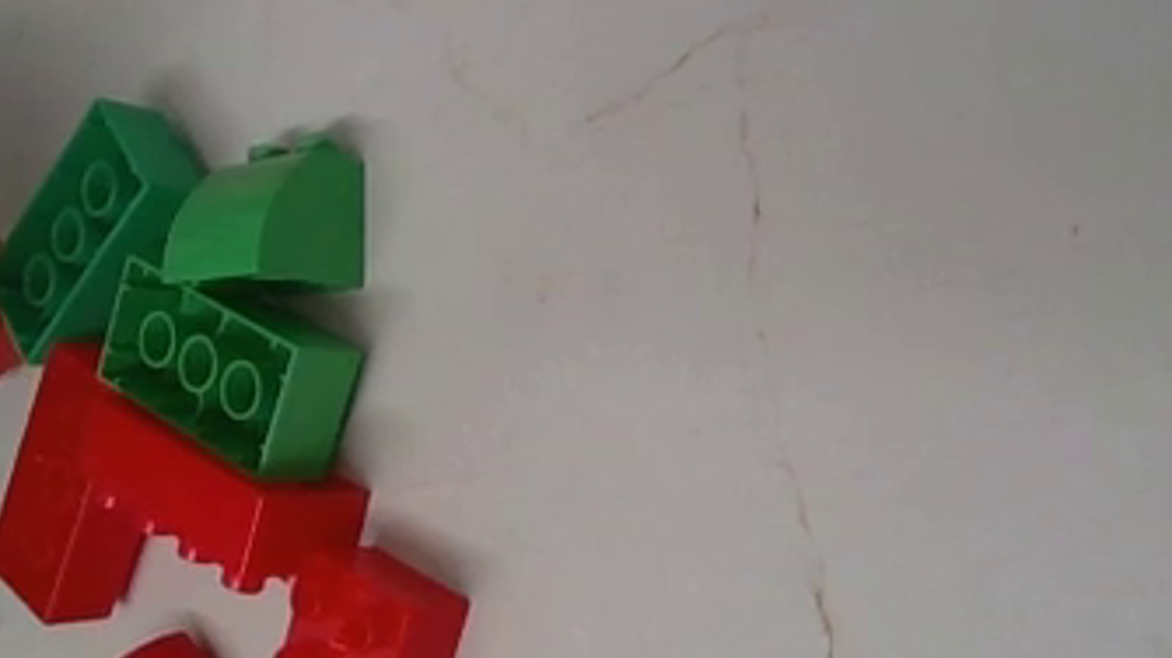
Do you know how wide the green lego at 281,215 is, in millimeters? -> 39 millimeters
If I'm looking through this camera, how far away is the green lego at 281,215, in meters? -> 0.29 meters
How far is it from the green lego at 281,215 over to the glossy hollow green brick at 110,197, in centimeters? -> 7 centimeters
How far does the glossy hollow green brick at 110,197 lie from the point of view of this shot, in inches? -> 13 inches
